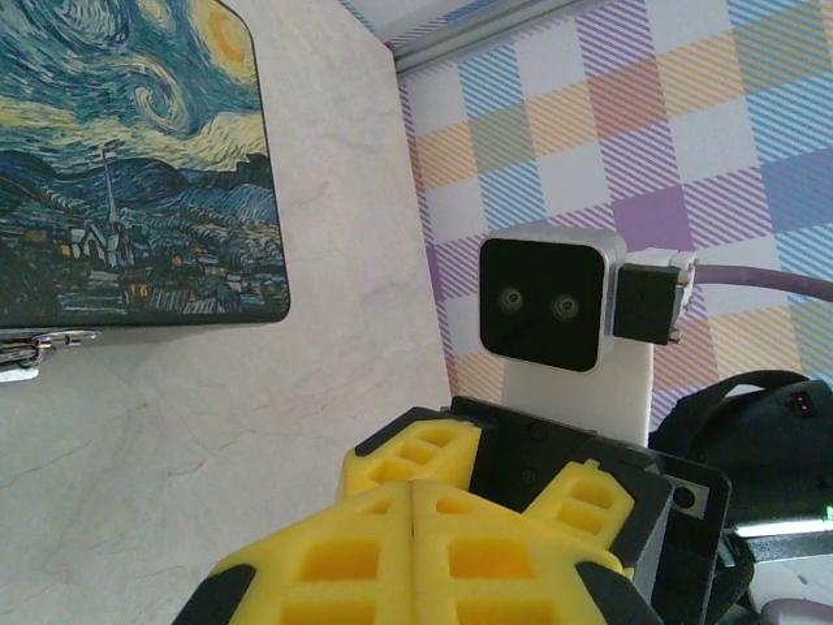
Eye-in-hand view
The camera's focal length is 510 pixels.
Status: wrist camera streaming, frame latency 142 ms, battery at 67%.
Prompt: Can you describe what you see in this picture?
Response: I see yellow gripper fingers over a pale marbled surface, with a case showing a swirling night-sky painting at the upper left, and a two-lensed camera module on a robot in front of a colourful checked backdrop at the right.

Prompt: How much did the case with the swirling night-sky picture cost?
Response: I can't tell its price from the photo.

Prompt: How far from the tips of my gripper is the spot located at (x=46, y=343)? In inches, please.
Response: Around 6.1 inches.

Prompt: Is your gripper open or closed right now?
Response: My gripper is closed, with the two yellow fingers in front meeting in the middle.

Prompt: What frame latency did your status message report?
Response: 142 ms

